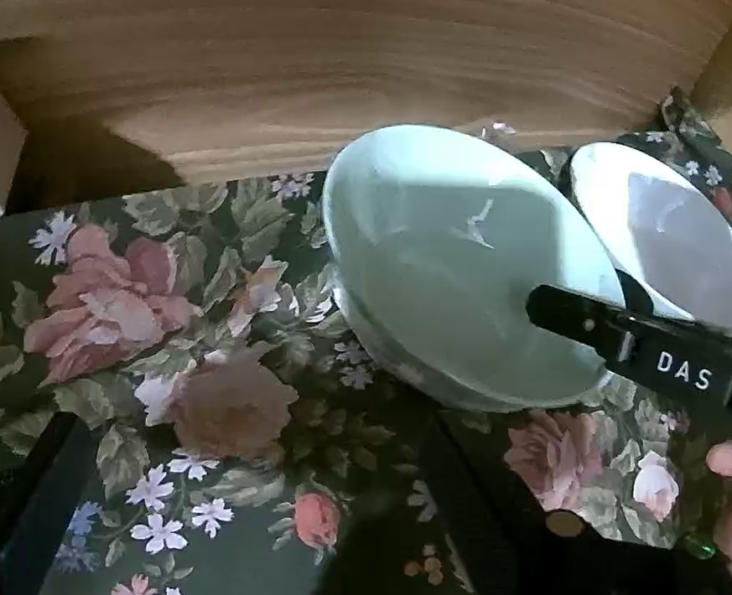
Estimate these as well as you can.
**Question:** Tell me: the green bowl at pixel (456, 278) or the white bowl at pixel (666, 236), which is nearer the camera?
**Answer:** Going with the green bowl.

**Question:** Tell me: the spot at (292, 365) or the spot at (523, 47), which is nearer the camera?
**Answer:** Going with the spot at (292, 365).

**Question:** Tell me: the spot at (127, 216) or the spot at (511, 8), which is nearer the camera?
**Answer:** Going with the spot at (127, 216).

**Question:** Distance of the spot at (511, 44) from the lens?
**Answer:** Maybe 9.1 inches.

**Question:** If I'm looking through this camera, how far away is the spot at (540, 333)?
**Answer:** Its depth is about 9.1 inches.

